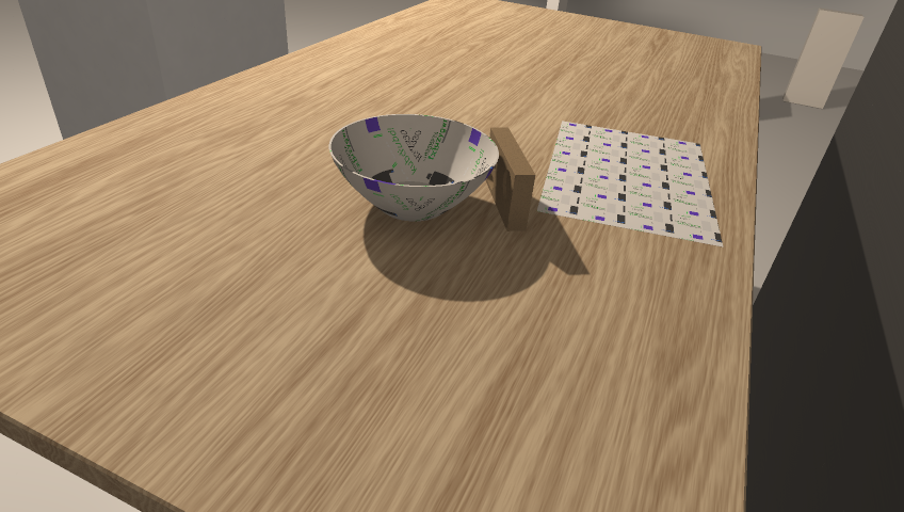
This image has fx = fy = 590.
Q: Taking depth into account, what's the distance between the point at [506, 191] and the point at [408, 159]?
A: roughly 5.4 inches
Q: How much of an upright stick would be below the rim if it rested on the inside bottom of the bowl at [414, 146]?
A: roughly 2.6 inches
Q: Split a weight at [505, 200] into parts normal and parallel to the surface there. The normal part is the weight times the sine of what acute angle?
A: roughly 6°
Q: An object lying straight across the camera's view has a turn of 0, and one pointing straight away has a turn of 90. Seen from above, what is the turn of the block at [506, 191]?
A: roughly 81°
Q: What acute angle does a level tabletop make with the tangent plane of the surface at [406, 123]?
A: roughly 67°
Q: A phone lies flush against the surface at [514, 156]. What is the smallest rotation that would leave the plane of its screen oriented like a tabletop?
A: roughly 0°
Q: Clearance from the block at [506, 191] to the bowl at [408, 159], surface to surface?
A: roughly 0.3 inches
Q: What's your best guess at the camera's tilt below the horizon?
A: roughly 35°
